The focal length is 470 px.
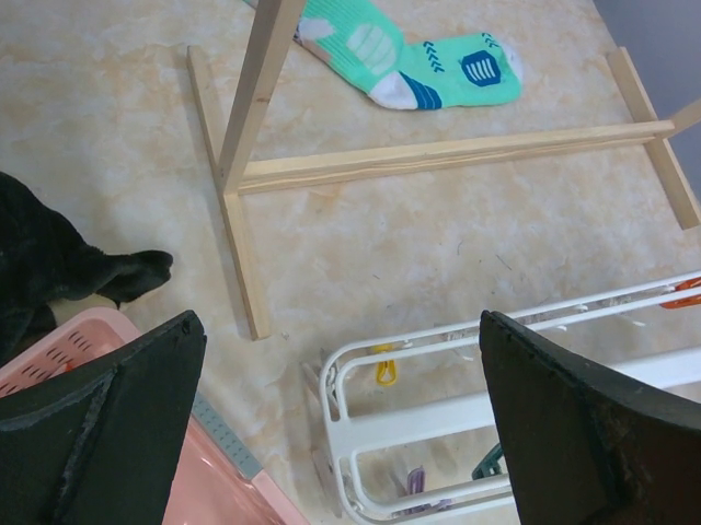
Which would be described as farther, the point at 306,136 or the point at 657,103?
the point at 657,103

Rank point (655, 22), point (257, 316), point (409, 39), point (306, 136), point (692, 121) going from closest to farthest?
point (257, 316) < point (306, 136) < point (409, 39) < point (692, 121) < point (655, 22)

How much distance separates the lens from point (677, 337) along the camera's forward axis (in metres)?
0.58

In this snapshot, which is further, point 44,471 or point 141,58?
point 141,58

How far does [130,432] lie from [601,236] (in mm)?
600

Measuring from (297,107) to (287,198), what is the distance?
3.99 inches

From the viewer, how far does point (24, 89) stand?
15.06 inches

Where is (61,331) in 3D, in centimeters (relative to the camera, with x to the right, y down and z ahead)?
(-16.9, 4.1, 27.1)

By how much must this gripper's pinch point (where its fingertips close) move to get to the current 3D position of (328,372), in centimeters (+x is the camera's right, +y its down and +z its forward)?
(-1.4, 6.4, 21.0)

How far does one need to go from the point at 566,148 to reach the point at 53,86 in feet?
1.79

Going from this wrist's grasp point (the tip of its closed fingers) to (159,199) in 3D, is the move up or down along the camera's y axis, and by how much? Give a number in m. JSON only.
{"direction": "up", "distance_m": 0.073}

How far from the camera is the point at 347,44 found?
49.1 centimetres

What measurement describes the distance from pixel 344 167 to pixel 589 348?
33.5cm

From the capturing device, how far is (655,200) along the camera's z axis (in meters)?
0.64

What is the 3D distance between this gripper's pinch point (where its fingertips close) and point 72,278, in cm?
20.6

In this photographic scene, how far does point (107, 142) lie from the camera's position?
1.295 ft

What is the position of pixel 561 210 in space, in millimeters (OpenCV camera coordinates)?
(250, -62, 566)

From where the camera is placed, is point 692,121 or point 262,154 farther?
point 692,121

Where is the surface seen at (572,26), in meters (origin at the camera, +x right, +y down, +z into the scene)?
(0.319, -0.340, 0.682)

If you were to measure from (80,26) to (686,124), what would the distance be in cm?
70.5

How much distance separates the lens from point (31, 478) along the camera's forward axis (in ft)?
0.22

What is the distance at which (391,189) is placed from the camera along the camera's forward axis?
486mm

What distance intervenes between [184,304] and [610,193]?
1.749ft

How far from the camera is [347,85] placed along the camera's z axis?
0.50 m

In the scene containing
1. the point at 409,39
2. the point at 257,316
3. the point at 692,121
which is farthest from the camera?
the point at 692,121

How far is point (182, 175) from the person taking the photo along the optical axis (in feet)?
1.35

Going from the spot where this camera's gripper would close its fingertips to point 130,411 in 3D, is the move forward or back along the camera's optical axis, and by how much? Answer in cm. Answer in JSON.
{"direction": "back", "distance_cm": 5.2}
